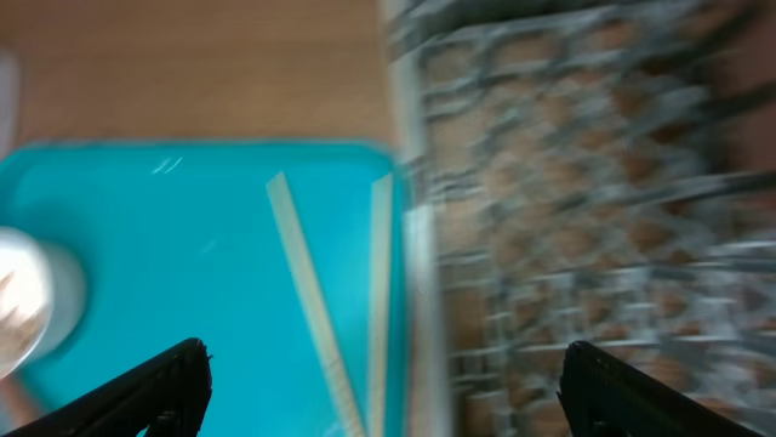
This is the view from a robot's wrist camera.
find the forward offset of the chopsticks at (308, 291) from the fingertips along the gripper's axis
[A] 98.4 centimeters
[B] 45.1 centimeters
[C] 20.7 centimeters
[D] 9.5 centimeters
[C]
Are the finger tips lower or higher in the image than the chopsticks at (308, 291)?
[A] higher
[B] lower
[B]
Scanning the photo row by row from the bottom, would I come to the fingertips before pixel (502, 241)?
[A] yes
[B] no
[A]
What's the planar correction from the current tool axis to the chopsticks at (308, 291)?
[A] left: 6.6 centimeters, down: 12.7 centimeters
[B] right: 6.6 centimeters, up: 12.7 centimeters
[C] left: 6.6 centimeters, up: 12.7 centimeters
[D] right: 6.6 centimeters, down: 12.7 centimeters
[A]
